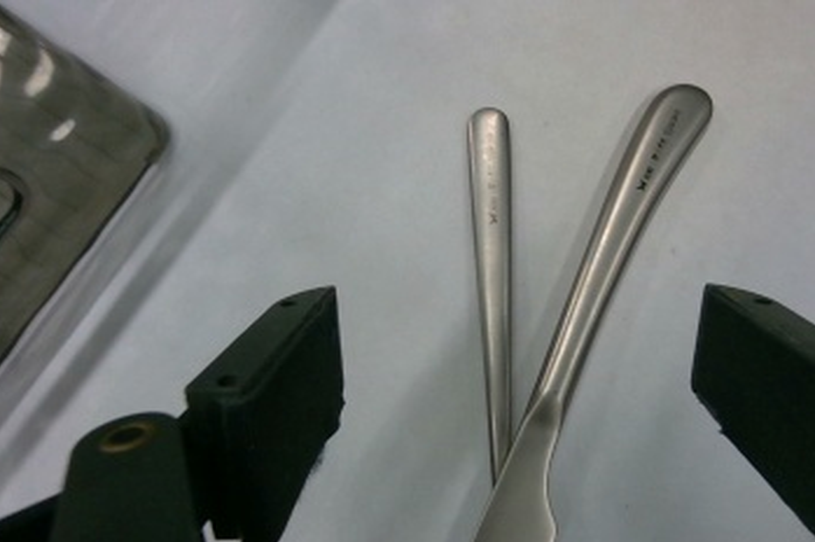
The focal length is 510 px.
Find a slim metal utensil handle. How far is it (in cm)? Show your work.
Location: (486, 122)
Opposite edges: (486, 108), (507, 451)
Apparent span = sqrt((507 - 486)^2 + (451 - 108)^2) = 344 px
Actual span: about 10.6 cm
Depth = focal length * actual span / apparent span = 510 * 10.6 / 344 = 15.7 cm
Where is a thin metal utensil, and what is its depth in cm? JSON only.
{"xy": [507, 526], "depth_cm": 14.3}
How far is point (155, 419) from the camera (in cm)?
6.6
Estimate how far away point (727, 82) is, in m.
0.16
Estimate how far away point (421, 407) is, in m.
0.15
